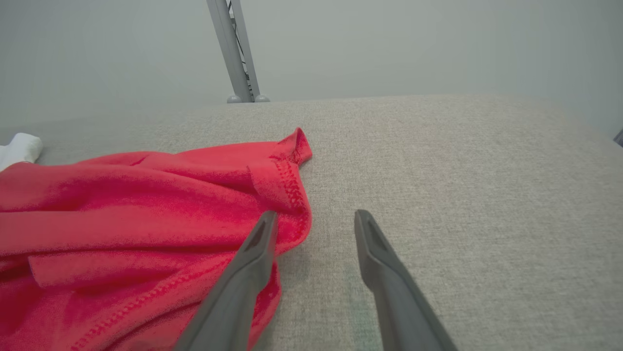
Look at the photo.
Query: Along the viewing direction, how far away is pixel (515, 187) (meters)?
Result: That's 0.172 meters.
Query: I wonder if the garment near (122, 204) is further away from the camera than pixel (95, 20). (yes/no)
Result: No.
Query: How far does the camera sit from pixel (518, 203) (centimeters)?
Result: 16.2 centimeters or so.
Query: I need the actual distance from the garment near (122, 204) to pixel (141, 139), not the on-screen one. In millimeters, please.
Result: Looks like 141 millimeters.
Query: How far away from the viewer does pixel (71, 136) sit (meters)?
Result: The camera is 0.269 meters from pixel (71, 136).
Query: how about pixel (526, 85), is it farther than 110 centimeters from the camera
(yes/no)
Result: No.
